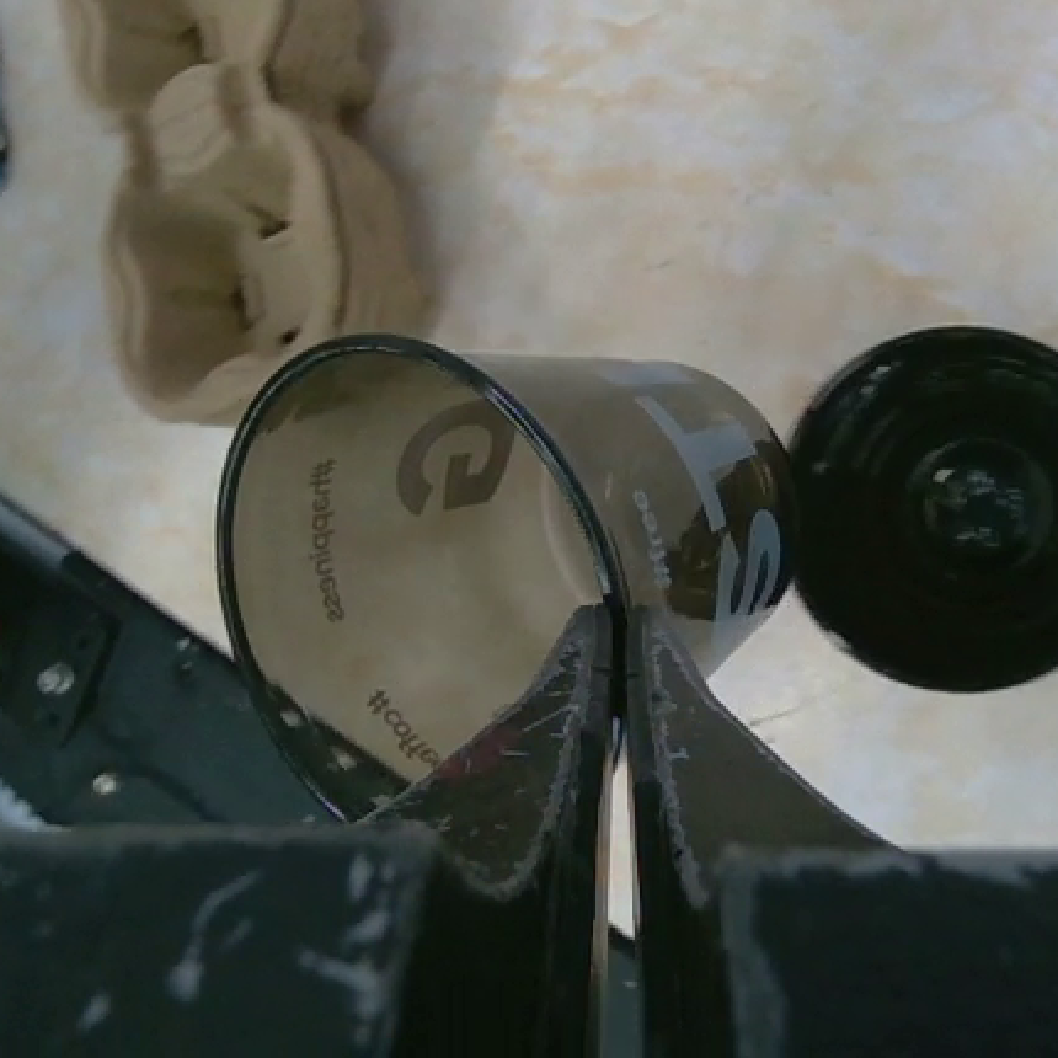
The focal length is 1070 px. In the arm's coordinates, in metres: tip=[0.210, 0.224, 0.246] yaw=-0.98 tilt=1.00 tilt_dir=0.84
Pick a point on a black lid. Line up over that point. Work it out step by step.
Black lid: pixel (975, 498)
Going straight down, the gripper lands at: (742, 605)
Offset right in the picture ~ 0.036 m
Offset up in the picture ~ 0.027 m
Picture right, in the arm's axes = (cos(yaw), sin(yaw)) = (cos(-0.98), sin(-0.98)) = (0.557, -0.830)
Picture up, in the arm's axes = (-sin(yaw), cos(yaw)) = (0.830, 0.557)
Move = offset right * picture right + offset up * picture up = 0.036 * (0.557, -0.830) + 0.027 * (0.830, 0.557) = (0.042, -0.015) m
New position = tip + move = (0.210, 0.224) + (0.042, -0.015) = (0.252, 0.209) m
Distance to move = sqrt(0.042**2 + (-0.015)**2) = 0.045 m
Lined up already (within 0.02 m)? 0.045 >= 0.02, so no
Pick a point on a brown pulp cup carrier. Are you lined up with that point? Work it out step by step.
Brown pulp cup carrier: pixel (257, 264)
Going straight down, the gripper lands at: (742, 605)
Offset right in the picture ~ -0.230 m
Offset up in the picture ~ 0.123 m
Picture right, in the arm's axes = (cos(yaw), sin(yaw)) = (cos(-0.98), sin(-0.98)) = (0.557, -0.830)
Picture up, in the arm's axes = (-sin(yaw), cos(yaw)) = (0.830, 0.557)
Move = offset right * picture right + offset up * picture up = -0.230 * (0.557, -0.830) + 0.123 * (0.830, 0.557) = (-0.026, 0.259) m
New position = tip + move = (0.210, 0.224) + (-0.026, 0.259) = (0.184, 0.483) m
Distance to move = sqrt((-0.026)**2 + 0.259**2) = 0.260 m
Lined up (within 0.02 m)? 0.260 >= 0.02, so no
